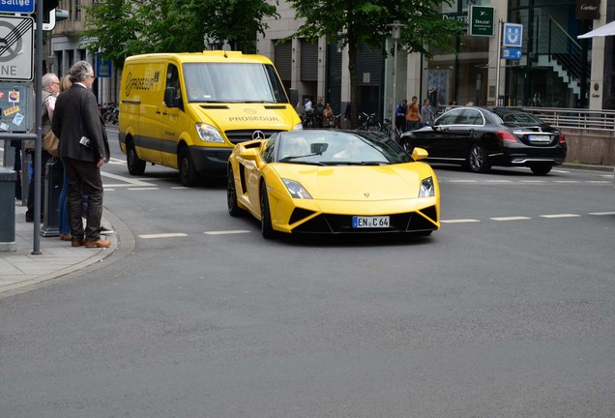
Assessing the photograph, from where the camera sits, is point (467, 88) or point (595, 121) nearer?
point (595, 121)

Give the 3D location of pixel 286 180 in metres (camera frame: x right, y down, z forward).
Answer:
(-0.22, -0.30, 11.90)

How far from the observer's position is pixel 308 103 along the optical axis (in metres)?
49.6

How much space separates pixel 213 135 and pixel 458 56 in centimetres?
2369

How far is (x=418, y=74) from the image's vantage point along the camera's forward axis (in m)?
44.3

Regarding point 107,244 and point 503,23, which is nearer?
point 107,244

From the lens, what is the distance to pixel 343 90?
49.9m

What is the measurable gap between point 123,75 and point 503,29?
13.0 meters

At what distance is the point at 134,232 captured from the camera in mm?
12930

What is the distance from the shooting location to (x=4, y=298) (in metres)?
8.52

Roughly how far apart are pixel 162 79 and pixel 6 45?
10224 mm

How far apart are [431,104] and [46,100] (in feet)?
98.8

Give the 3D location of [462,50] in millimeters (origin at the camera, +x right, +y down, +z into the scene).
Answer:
(5622, -5728, 41031)

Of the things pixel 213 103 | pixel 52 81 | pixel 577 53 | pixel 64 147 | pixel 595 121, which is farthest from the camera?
pixel 577 53

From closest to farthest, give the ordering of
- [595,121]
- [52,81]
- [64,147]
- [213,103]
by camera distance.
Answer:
[64,147] < [52,81] < [213,103] < [595,121]

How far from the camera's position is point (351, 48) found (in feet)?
118

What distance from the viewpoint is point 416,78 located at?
4431 centimetres

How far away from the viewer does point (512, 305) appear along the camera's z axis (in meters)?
8.30

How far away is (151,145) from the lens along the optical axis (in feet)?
69.8

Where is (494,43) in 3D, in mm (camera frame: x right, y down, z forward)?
(6469, -5733, 39156)

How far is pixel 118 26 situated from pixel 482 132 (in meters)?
35.3

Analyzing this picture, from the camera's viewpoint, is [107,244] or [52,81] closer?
[107,244]

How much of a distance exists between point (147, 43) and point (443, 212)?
3981 cm
